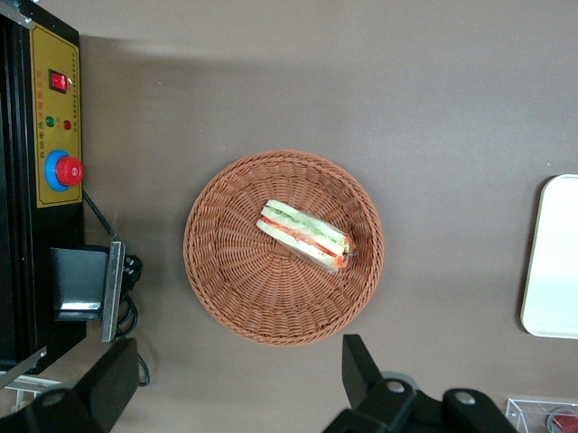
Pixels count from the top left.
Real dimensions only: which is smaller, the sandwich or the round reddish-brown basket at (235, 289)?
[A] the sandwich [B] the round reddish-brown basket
A
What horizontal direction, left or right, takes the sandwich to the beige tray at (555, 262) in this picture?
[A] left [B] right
B
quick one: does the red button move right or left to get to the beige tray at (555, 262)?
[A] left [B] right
B
